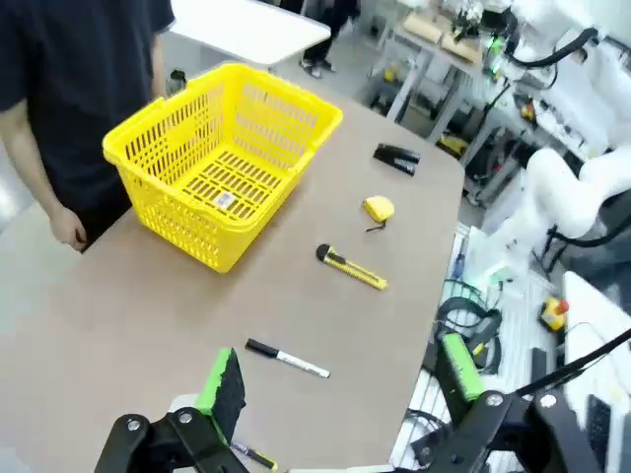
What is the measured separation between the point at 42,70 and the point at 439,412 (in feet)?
3.392

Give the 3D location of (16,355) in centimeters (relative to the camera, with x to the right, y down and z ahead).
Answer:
(-45.6, 17.8, 38.7)

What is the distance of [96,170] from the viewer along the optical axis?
0.669 m

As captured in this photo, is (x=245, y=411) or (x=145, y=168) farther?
(x=145, y=168)

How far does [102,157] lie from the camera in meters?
0.656

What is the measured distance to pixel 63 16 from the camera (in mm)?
386

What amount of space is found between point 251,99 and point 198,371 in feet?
1.664

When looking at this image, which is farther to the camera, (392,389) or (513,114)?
(513,114)

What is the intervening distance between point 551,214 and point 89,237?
44.90 inches

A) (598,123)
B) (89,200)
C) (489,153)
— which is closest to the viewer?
(89,200)

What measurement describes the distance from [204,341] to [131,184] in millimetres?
257

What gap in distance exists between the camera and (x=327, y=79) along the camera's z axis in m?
3.060

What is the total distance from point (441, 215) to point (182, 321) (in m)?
0.640

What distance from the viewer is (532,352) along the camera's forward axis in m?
0.855

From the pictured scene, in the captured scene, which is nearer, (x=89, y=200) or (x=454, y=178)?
(x=89, y=200)

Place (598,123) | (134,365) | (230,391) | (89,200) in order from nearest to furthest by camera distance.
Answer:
(230,391) < (134,365) < (89,200) < (598,123)

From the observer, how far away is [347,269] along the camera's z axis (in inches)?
25.89

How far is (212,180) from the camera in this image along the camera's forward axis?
2.260 feet

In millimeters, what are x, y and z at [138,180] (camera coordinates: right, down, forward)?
(-241, -80, 445)

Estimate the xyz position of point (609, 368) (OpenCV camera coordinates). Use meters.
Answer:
(0.964, 0.419, 0.814)

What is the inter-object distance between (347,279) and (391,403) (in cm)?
23.9

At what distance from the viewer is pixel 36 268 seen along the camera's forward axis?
4.279 ft

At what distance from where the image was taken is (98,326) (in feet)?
1.527
